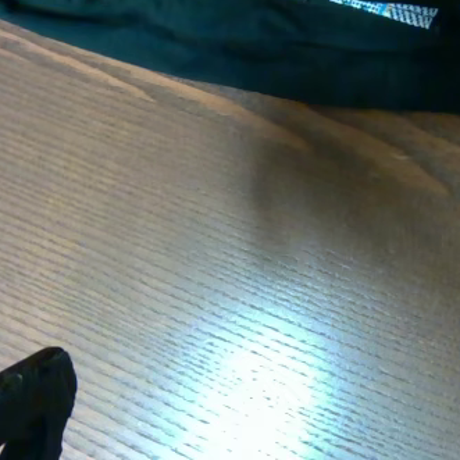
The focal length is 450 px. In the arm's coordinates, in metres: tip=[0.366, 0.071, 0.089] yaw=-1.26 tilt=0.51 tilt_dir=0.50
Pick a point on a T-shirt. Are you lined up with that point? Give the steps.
T-shirt: at (356, 34)
Spot straight below the gripper: (310, 298)
Gap right in the image ≈ 0.018 m
Gap up in the image ≈ 0.106 m
Image right, in the arm's axes = (cos(yaw), sin(yaw)) = (cos(-1.26), sin(-1.26)) = (0.306, -0.952)
Image up, in the arm's axes = (-sin(yaw), cos(yaw)) = (0.952, 0.306)
Move = gap right × image right + gap up × image up = 0.018 × (0.306, -0.952) + 0.106 × (0.952, 0.306) = (0.106, 0.015) m
Target = tip + move = (0.366, 0.071) + (0.106, 0.015) = (0.472, 0.086) m
Distance to move = √(0.106² + 0.015²) = 0.107 m
Lined up (within 0.02 m)? 0.107 ≥ 0.02, so no
